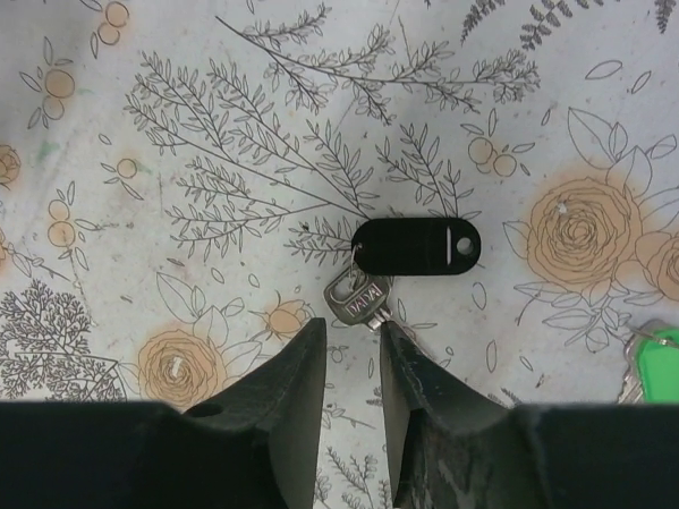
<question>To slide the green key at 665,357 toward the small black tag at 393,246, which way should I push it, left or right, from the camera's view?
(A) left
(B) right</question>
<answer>(A) left</answer>
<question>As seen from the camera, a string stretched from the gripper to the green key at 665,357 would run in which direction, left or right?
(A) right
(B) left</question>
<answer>(A) right</answer>
